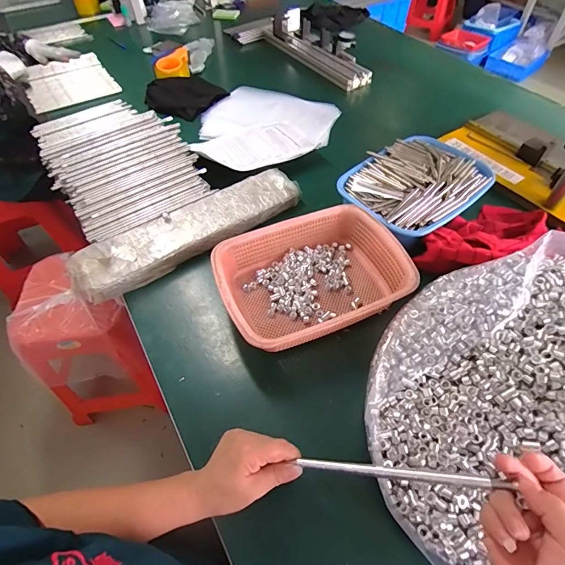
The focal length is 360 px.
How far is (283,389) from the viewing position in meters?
0.525

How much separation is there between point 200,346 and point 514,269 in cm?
47.2

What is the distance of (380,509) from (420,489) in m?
0.052

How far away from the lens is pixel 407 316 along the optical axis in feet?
1.658

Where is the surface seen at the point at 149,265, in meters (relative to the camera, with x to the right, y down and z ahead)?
(-0.231, -0.029, 0.615)

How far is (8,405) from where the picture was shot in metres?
1.196

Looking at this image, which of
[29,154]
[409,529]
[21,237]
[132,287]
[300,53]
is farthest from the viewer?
[21,237]

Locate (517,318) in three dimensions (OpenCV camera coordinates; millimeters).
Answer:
(294, 45, 445)

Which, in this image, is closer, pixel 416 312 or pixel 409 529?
pixel 409 529

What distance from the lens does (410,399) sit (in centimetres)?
44.6

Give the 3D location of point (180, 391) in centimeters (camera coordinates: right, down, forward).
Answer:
(-14.9, 15.8, 51.9)

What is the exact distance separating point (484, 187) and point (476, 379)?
0.401 metres

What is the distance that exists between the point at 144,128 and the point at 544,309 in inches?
31.42

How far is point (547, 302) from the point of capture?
44.9cm

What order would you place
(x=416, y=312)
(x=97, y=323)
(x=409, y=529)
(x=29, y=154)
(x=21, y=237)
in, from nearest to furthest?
(x=409, y=529), (x=416, y=312), (x=97, y=323), (x=29, y=154), (x=21, y=237)

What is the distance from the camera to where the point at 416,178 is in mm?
668

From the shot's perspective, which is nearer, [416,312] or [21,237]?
[416,312]

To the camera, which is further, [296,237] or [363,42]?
[363,42]

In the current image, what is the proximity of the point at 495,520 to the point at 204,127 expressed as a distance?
96.0 centimetres

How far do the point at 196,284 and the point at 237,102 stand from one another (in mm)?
633

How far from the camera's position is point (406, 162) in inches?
27.45

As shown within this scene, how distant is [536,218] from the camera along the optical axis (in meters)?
0.649

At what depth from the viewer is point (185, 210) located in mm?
695
